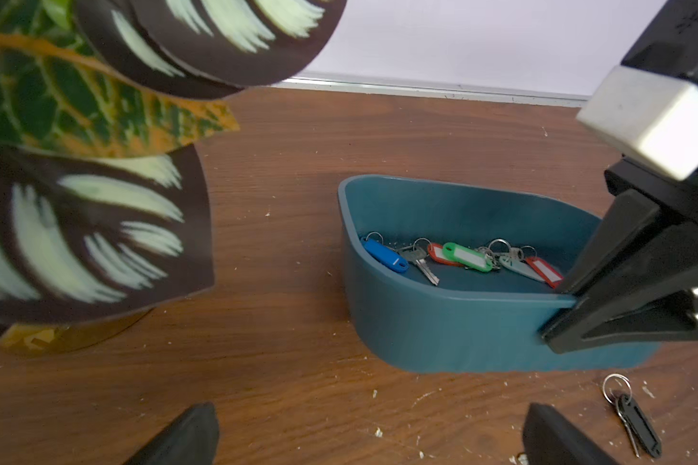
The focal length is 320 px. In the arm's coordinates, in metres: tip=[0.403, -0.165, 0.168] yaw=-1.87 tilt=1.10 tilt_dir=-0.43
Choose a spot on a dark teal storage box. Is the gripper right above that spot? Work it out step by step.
Dark teal storage box: at (460, 326)
Going straight down, the gripper lands at: (306, 444)
Gap right in the picture ≈ 0.061 m
Gap up in the picture ≈ 0.042 m
Picture right, in the arm's axes = (cos(yaw), sin(yaw)) = (cos(-1.87), sin(-1.87)) = (-0.295, -0.956)
Picture up, in the arm's axes = (-sin(yaw), cos(yaw)) = (0.956, -0.295)
Move = gap right × picture right + gap up × picture up = 0.061 × (-0.295, -0.956) + 0.042 × (0.956, -0.295) = (0.022, -0.071) m
New position = tip + move = (0.403, -0.165) + (0.022, -0.071) = (0.425, -0.236) m
Distance to move = √(0.022² + (-0.071)²) = 0.074 m
Lined up (within 0.02 m)? 0.074 ≥ 0.02, so no
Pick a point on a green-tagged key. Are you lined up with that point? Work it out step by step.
Green-tagged key: at (457, 253)
Going straight down, the gripper lands at: (306, 444)
Gap right in the picture ≈ 0.119 m
Gap up in the picture ≈ 0.136 m
Picture right, in the arm's axes = (cos(yaw), sin(yaw)) = (cos(-1.87), sin(-1.87)) = (-0.295, -0.956)
Picture up, in the arm's axes = (-sin(yaw), cos(yaw)) = (0.956, -0.295)
Move = gap right × picture right + gap up × picture up = 0.119 × (-0.295, -0.956) + 0.136 × (0.956, -0.295) = (0.095, -0.154) m
New position = tip + move = (0.403, -0.165) + (0.095, -0.154) = (0.498, -0.319) m
Distance to move = √(0.095² + (-0.154)²) = 0.181 m
Lined up (within 0.02 m)? 0.181 ≥ 0.02, so no
